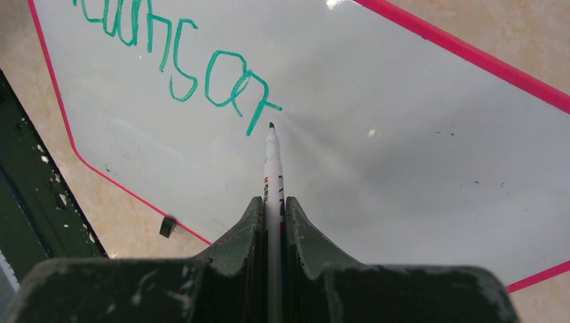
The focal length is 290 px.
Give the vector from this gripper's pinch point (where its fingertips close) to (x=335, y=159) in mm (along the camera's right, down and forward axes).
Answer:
(39, -24, 52)

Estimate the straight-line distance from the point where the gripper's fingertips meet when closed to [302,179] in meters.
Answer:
0.078

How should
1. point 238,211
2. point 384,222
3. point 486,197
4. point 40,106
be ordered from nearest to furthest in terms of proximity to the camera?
point 486,197
point 384,222
point 238,211
point 40,106

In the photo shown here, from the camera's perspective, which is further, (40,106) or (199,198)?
(40,106)

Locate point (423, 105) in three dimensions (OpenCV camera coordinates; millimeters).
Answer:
(74, -31, 155)

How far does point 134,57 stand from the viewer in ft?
0.725

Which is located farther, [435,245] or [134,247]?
[134,247]

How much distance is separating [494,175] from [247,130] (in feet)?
0.524

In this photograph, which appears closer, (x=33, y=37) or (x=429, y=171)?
(x=429, y=171)

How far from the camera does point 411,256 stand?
0.229 m

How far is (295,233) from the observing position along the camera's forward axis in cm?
9.2

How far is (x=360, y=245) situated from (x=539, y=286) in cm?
27.9

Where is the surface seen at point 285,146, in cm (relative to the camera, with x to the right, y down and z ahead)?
(0.0, -1.3, 21.3)

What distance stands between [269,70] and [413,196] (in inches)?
4.92

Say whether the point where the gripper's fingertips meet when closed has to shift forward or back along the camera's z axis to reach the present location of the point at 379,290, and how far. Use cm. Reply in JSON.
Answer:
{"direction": "back", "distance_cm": 11.7}

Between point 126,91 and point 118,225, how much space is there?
21.7 cm

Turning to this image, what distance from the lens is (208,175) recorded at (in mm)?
271

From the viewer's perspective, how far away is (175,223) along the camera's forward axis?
35.0 cm

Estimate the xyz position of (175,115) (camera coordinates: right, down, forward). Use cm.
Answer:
(-9.1, -4.0, 24.1)

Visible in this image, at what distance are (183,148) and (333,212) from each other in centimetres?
14.4

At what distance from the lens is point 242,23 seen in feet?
0.556

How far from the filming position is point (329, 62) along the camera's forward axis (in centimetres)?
16.2

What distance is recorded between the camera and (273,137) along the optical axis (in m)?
0.173

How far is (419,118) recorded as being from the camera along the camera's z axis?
0.160 meters

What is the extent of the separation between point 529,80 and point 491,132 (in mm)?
29

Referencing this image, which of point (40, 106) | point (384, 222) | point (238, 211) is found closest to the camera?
point (384, 222)

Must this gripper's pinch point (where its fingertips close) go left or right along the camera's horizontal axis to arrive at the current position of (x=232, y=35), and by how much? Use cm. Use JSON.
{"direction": "left", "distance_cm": 2.9}
